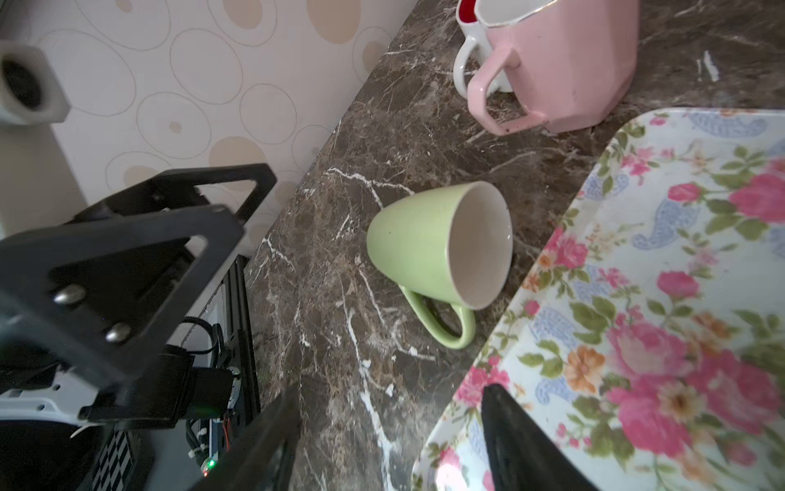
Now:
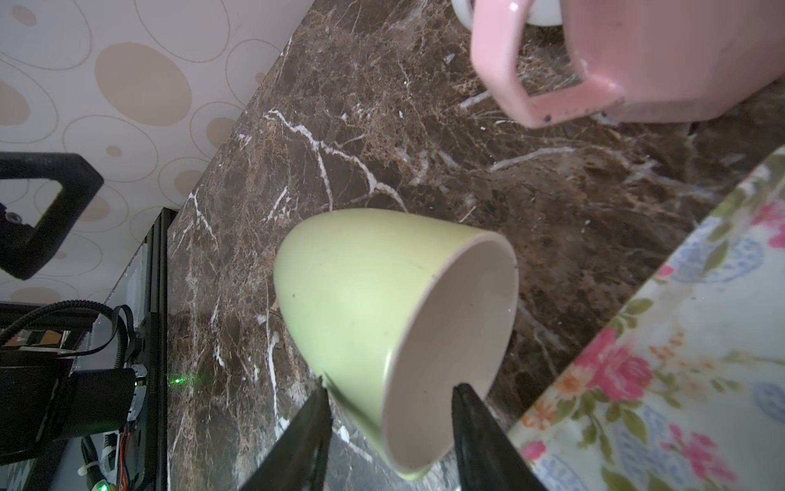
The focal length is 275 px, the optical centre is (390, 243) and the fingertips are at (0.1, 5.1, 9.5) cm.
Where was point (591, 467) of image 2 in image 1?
[564, 305]
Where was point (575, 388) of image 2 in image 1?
[547, 263]
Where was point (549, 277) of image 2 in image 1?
[531, 220]
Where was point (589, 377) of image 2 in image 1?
[555, 257]
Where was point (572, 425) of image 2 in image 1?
[551, 289]
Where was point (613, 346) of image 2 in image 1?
[563, 237]
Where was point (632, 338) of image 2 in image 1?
[574, 233]
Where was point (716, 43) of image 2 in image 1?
[570, 91]
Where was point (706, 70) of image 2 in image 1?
[574, 102]
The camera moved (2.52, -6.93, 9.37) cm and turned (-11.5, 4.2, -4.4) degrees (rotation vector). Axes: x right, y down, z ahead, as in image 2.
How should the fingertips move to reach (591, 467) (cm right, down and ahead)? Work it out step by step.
In image 1: (564, 305)
Lens distortion: small
Without the rotation = (564, 305) rotated by (11.5, -4.2, 4.4) degrees = (530, 259)
Parallax in y = 259 - 467 = -208 px
Pixels from centre = 259 - 243 = 16 px
Depth = (focal length · move down - pixels from centre · move ahead) / parallax = (275 · (-6.93) - 16 · 9.37) / (-208) = (-1905.75 - 149.92) / (-208) = -2055.67 / (-208) = 9.9 cm
Right of the camera ≈ 7.3 cm
Down from the camera ≈ 7.6 cm
Offset = (right, down, depth) - fingertips = (7.3, 7.6, 9.9) - (0.1, 5.1, 9.5) = (7.2, 2.5, 0.4) cm
Would the fingertips close on that exact spot? no
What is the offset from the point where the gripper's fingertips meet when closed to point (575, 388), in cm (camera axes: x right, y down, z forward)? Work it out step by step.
In image 1: (547, 263)
Lens distortion: small
Without the rotation = (547, 263) rotated by (11.5, -4.2, 4.4) degrees = (522, 219)
Parallax in y = 219 - 388 = -169 px
Pixels from centre = 219 - 243 = -24 px
Depth = (focal length · move down - pixels from centre · move ahead) / parallax = (275 · (-6.93) - (-24) · 9.37) / (-169) = (-1905.75 - (-224.88)) / (-169) = -1680.87 / (-169) = 9.9 cm
Right of the camera ≈ 6.7 cm
Down from the camera ≈ 4.9 cm
Offset = (right, down, depth) - fingertips = (6.7, 4.9, 9.9) - (0.1, 5.1, 9.5) = (6.6, -0.2, 0.4) cm
Would the fingertips close on that exact spot? no
